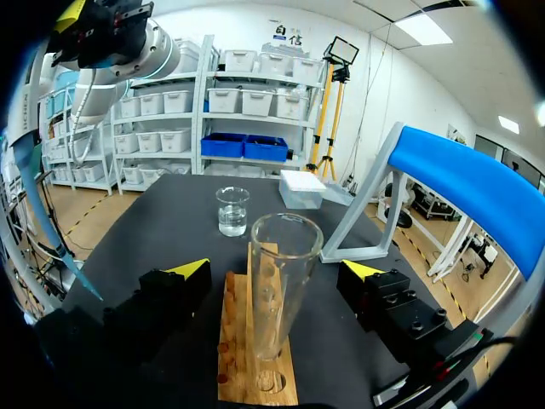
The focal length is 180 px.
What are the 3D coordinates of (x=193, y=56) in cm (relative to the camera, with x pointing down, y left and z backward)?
(-149.1, 86.6, -129.1)

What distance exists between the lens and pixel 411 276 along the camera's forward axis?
0.902 feet

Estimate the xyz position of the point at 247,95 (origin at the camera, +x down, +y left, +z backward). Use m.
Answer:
(-0.903, 0.253, -1.379)

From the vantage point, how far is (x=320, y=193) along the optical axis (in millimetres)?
479

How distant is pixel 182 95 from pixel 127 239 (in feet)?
5.461

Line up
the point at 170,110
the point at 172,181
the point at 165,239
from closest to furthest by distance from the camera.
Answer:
the point at 165,239 → the point at 172,181 → the point at 170,110

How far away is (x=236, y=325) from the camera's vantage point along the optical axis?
17.4cm

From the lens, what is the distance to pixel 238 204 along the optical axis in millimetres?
318

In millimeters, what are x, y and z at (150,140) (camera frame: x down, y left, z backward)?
(-626, 1341, -1497)

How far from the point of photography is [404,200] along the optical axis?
218.1 cm

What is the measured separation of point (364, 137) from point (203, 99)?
2.154 m

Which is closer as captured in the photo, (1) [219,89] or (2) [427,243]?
(1) [219,89]

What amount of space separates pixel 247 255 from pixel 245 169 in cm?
181.0

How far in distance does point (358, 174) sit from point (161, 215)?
268.2 centimetres

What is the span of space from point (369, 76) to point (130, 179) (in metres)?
3.480

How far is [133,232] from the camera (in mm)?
295

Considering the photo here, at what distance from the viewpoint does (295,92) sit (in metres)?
1.332

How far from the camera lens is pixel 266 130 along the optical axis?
215.0 centimetres

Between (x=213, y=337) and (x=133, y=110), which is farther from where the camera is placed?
(x=133, y=110)

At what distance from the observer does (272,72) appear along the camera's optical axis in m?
1.387

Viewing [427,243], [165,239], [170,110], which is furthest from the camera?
[427,243]

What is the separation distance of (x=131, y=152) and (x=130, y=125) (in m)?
0.654
